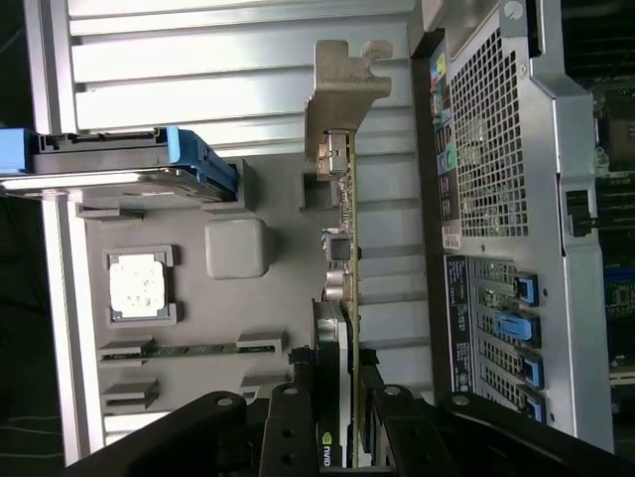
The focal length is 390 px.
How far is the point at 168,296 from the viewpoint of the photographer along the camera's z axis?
32.2 cm

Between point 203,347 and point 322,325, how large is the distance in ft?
0.690

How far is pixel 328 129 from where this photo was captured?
147mm

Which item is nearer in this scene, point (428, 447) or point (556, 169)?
point (428, 447)

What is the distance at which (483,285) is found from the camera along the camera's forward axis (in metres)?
0.293

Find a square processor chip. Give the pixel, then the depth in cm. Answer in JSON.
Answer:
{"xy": [139, 282], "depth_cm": 31.0}

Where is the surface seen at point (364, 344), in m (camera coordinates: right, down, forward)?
(0.041, 0.086, 0.335)

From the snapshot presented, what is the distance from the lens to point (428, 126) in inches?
12.34

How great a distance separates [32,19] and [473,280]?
1.405 feet

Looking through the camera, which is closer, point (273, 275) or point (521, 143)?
point (521, 143)

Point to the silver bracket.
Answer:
(342, 95)

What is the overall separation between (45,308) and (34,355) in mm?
146

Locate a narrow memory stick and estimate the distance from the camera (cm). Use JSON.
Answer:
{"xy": [190, 351], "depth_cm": 31.1}

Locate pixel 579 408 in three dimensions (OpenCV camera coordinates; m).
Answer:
(0.114, 0.071, 0.166)

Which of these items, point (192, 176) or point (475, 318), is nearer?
point (192, 176)

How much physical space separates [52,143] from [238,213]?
158 mm

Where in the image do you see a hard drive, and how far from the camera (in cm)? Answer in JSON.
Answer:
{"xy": [119, 164], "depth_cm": 17.7}

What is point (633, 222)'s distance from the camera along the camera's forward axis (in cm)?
31.4

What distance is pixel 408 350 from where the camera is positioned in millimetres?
335

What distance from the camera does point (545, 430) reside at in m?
0.087

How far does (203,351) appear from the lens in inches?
12.24
